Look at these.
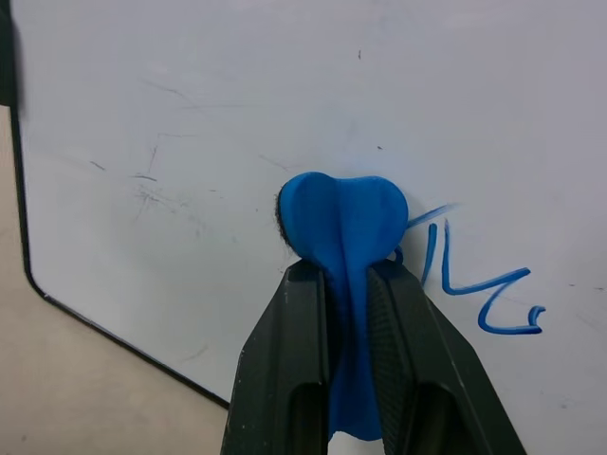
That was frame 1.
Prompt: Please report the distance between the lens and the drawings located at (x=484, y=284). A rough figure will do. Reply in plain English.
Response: In this image, the depth of the drawings located at (x=484, y=284) is roughly 100 mm.

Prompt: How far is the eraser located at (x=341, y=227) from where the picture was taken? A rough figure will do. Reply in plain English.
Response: From the viewpoint of this photo, the eraser located at (x=341, y=227) is 92 mm away.

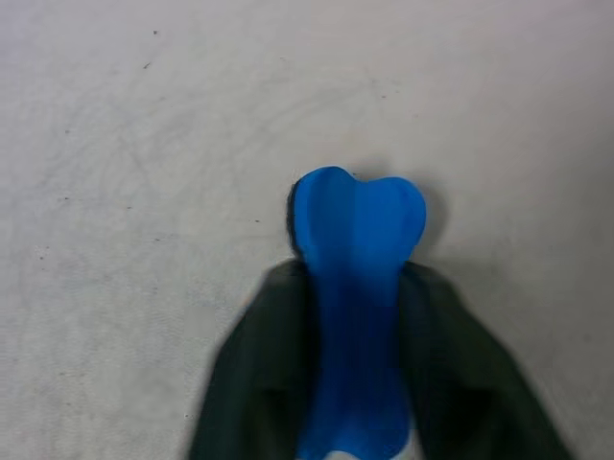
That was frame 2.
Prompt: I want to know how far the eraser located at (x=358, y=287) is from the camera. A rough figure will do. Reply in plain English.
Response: Along the camera's viewing axis, the eraser located at (x=358, y=287) is 89 mm out.

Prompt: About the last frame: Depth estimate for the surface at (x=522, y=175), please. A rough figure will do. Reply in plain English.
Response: The range from the camera to the surface at (x=522, y=175) is 111 mm.

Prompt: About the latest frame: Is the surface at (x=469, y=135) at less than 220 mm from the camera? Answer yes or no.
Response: yes

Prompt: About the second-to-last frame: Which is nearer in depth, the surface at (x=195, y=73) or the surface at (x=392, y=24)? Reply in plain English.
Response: Between the surface at (x=195, y=73) and the surface at (x=392, y=24), the one that comes first in depth is the surface at (x=392, y=24).

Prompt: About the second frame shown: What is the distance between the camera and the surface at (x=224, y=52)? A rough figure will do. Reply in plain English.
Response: The depth of the surface at (x=224, y=52) is 136 mm.

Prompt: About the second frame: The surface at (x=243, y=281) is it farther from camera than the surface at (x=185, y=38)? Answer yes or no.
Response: no

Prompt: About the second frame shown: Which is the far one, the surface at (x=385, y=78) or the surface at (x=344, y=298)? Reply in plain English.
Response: Of the surface at (x=385, y=78) and the surface at (x=344, y=298), the more remote from the camera is the surface at (x=385, y=78).

